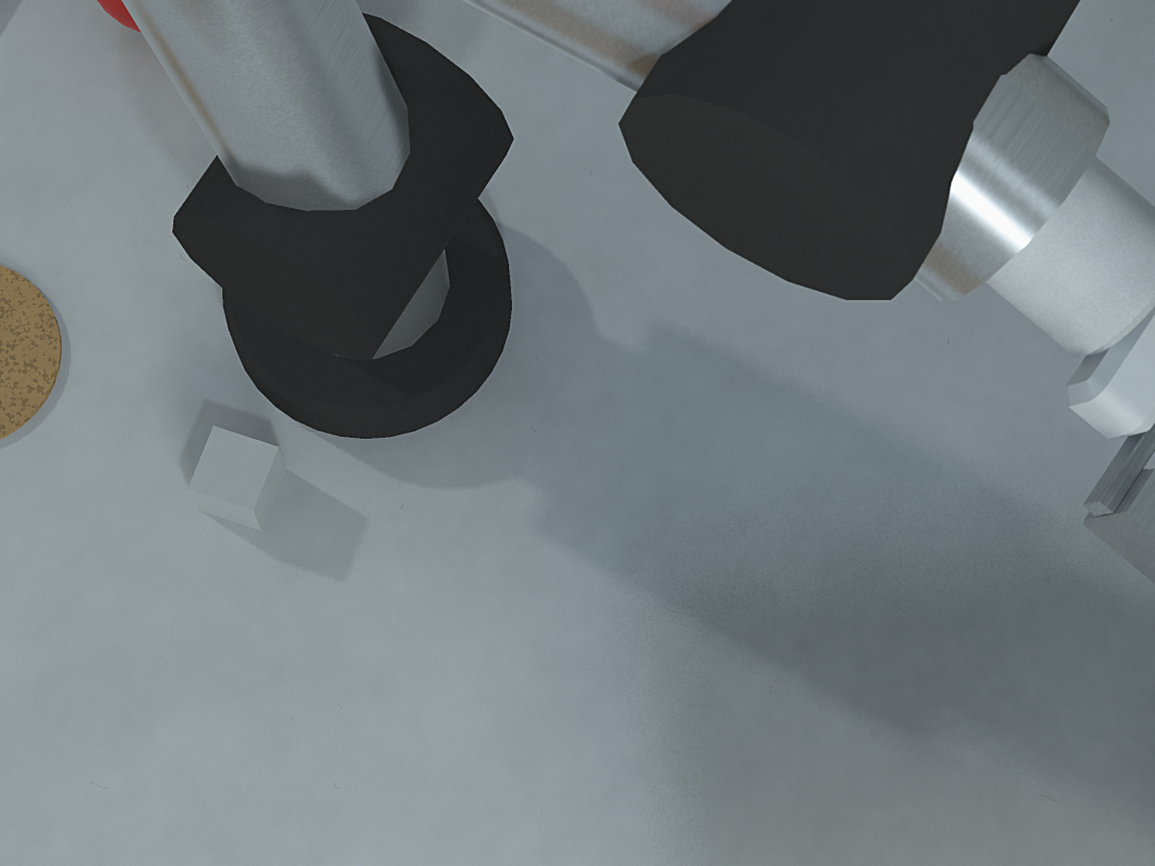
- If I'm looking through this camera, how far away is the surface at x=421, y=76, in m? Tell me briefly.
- Looks like 1.10 meters.
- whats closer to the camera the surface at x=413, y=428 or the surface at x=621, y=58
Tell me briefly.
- The surface at x=621, y=58, it seems.
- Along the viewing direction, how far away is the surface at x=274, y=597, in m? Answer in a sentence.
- Its depth is about 1.23 meters.
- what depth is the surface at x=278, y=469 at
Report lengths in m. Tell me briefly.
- Maybe 1.23 meters.
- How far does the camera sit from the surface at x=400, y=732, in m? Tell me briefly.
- Looks like 1.20 meters.
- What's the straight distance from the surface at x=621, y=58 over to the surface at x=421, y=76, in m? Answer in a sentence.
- I get 0.30 meters.
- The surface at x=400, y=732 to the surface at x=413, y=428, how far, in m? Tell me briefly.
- Around 0.14 meters, point to point.
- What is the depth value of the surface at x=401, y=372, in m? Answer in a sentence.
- I'd say 1.22 meters.
